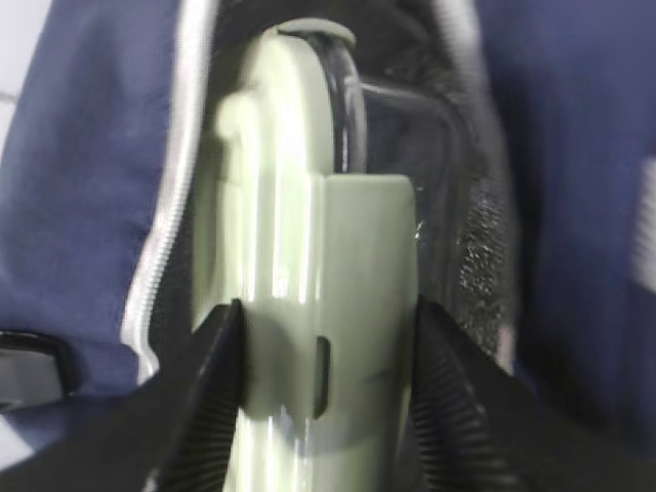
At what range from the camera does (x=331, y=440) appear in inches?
4.14

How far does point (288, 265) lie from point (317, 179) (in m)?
0.019

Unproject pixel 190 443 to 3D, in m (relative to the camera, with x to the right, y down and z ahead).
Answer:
(-0.020, 0.032, 0.074)

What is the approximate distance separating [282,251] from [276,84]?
0.036 meters

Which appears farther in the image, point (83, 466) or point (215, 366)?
point (215, 366)

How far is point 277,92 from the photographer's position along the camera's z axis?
107 millimetres

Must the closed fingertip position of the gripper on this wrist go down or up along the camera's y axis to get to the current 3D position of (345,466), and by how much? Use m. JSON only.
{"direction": "down", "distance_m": 0.025}

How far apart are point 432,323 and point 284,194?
4.0cm

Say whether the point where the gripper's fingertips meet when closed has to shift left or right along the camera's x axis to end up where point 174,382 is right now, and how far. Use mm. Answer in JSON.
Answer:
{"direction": "left", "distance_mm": 24}

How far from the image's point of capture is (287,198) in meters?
0.103

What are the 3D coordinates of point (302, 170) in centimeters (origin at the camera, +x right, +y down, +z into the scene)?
(-0.5, -1.1, 9.9)

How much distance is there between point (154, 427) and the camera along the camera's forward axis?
0.070 meters

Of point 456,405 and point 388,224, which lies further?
point 388,224

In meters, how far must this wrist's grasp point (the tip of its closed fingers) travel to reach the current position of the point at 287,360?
0.019

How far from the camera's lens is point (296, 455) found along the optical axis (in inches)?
4.16

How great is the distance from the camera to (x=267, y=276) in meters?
0.106

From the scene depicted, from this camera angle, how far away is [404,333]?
4.25 inches

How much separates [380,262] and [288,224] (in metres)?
0.021

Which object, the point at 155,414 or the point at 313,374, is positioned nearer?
the point at 155,414

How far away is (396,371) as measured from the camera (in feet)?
0.355

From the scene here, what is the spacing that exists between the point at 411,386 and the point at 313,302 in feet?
0.108

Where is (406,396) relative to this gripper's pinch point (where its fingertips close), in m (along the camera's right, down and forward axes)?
(0.018, 0.013, -0.007)

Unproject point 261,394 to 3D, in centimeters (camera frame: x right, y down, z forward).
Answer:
(-1.5, 3.6, 10.9)

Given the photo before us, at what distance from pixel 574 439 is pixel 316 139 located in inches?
2.60

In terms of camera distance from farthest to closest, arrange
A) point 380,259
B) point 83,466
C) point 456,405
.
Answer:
point 380,259 → point 456,405 → point 83,466

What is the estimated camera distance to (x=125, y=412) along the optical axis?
74mm

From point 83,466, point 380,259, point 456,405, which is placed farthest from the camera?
point 380,259
